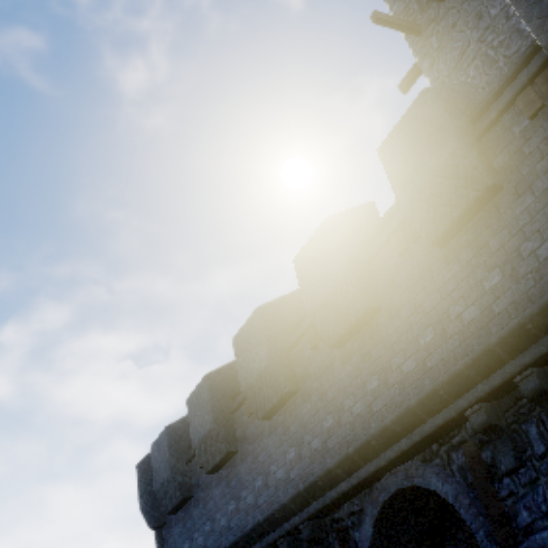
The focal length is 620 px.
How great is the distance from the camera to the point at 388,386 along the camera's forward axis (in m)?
9.70

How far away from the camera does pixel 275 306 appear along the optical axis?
12.9 metres

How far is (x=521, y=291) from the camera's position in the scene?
7410 millimetres

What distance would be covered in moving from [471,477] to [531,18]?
239 inches

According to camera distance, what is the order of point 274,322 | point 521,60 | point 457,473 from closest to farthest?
point 521,60 < point 457,473 < point 274,322

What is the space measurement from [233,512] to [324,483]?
152 inches

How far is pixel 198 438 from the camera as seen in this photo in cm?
1503

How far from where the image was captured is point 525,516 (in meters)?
7.96

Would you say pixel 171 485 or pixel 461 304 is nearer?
pixel 461 304

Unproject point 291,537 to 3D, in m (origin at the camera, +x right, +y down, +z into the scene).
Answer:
(0.42, 4.88, 12.69)

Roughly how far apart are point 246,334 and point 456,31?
9677mm

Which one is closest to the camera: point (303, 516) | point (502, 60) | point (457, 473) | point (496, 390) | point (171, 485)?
point (496, 390)

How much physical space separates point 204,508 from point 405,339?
28.3 feet

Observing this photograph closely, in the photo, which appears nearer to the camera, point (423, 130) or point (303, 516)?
point (423, 130)

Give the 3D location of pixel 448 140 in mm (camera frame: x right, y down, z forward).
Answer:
(2324, -1777, 7839)

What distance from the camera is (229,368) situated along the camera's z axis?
15.3 meters

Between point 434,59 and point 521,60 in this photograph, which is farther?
point 434,59

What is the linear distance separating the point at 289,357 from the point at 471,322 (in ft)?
16.1

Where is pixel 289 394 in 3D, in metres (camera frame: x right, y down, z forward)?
(0.36, 2.15, 12.07)

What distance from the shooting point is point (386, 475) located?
10339mm

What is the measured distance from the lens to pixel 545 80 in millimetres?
7005

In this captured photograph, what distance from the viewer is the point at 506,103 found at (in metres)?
7.51

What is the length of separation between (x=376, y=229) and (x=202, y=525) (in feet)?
30.7
